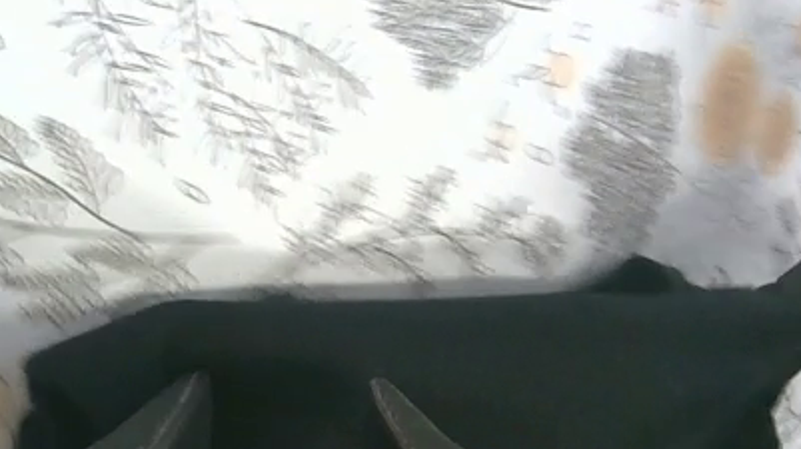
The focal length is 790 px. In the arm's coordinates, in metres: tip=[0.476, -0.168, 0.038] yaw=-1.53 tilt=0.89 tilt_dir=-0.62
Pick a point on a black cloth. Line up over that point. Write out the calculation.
Black cloth: pixel (620, 396)
Spot straight below the gripper: (238, 374)
Offset right in the picture ≈ 0.126 m
Offset up in the picture ≈ -0.028 m
Picture right, in the arm's axes = (cos(yaw), sin(yaw)) = (cos(-1.53), sin(-1.53)) = (0.041, -0.999)
Picture up, in the arm's axes = (-sin(yaw), cos(yaw)) = (0.999, 0.041)
Move = offset right × picture right + offset up × picture up = 0.126 × (0.041, -0.999) + (-0.028) × (0.999, 0.041) = (-0.023, -0.127) m
Goal = tip + move = (0.476, -0.168) + (-0.023, -0.127) = (0.453, -0.295) m
Distance to move = √((-0.023)² + (-0.127)²) = 0.129 m
Lined up already (within 0.02 m)? 0.129 ≥ 0.02, so no
